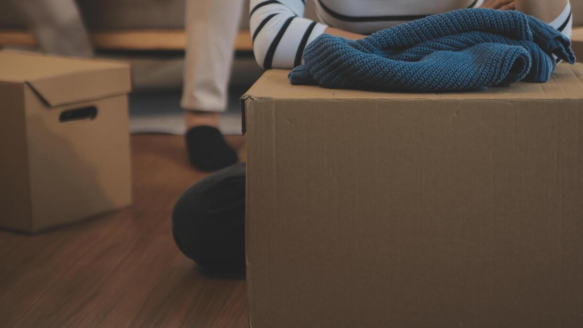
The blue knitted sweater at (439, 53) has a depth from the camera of 160 centimetres.
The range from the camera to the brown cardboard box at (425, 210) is 158 centimetres.
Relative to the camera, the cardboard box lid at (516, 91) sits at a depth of 158 centimetres.
